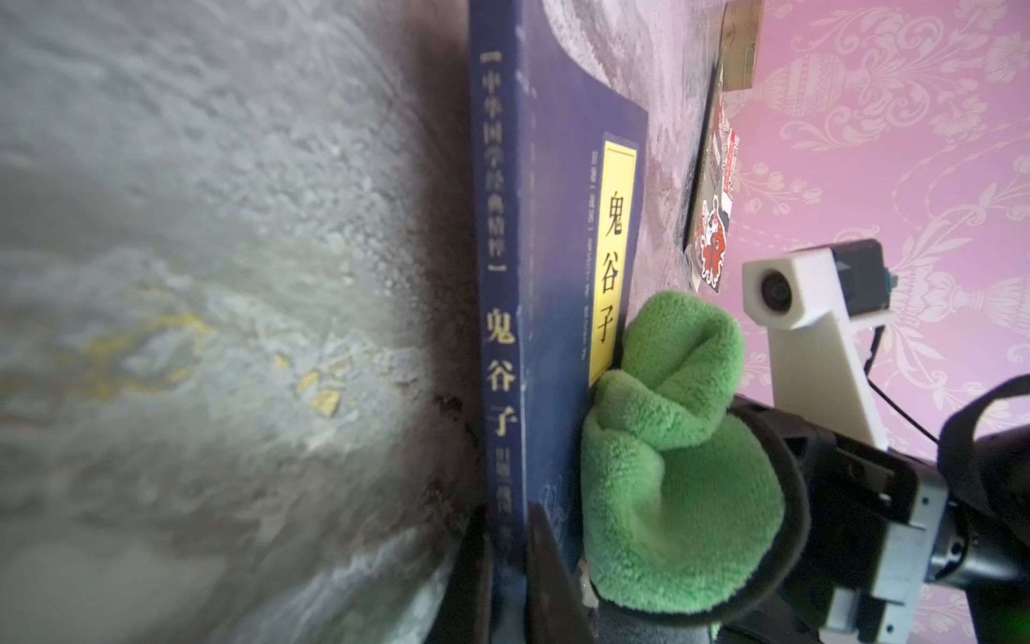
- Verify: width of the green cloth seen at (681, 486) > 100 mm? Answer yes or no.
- no
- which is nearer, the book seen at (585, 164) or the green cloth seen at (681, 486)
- It looks like the book is nearer.
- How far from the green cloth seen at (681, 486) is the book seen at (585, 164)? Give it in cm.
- 11.2 cm or so.
